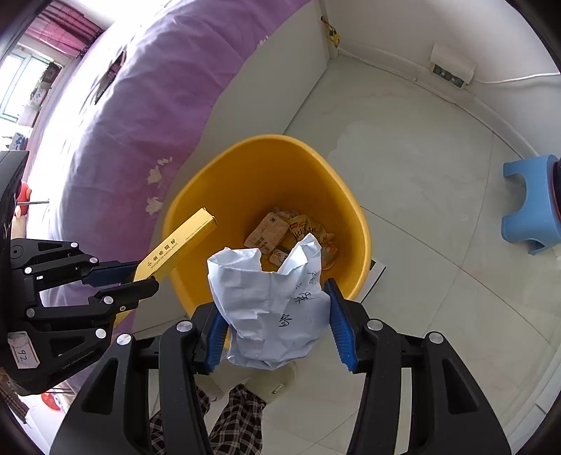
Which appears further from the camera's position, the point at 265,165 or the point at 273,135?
the point at 265,165

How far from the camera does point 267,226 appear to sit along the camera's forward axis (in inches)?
15.95

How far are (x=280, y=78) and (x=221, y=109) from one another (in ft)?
0.694

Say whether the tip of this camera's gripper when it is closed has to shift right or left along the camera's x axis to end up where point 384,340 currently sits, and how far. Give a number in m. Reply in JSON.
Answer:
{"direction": "right", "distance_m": 0.037}

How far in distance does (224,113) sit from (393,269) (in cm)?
54.0

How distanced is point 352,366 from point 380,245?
51.1 centimetres

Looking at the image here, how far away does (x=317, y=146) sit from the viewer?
588 millimetres

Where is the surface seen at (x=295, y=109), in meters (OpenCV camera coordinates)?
(0.048, -0.376, 0.594)

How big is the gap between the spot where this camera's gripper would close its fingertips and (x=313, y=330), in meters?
0.040

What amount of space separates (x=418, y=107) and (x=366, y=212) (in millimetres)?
419

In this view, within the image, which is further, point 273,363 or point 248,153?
point 248,153

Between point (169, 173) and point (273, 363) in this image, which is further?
point (169, 173)

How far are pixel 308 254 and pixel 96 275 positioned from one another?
0.155 meters

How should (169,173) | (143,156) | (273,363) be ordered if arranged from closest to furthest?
(273,363), (143,156), (169,173)

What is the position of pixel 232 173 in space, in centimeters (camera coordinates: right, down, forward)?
(-6.0, -7.4, 26.5)

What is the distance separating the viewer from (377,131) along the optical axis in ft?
1.784

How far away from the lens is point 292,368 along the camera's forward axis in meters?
0.527

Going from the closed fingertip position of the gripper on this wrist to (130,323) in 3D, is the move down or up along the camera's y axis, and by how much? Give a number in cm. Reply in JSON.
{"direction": "down", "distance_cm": 13.8}

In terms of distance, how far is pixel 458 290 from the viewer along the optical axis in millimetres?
435

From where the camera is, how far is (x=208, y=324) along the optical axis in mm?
77

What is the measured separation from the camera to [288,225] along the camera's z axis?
40.2 centimetres

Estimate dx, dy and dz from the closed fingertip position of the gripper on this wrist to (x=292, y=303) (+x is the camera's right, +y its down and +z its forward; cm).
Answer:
(0.4, -0.7, -4.4)

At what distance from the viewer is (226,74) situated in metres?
0.257

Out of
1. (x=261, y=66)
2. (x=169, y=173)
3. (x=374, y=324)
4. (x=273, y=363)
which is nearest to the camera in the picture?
(x=374, y=324)

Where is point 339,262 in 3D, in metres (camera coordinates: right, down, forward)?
(0.104, 0.055, 0.365)

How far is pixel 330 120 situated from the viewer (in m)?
0.584

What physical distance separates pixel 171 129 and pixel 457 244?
0.693 m
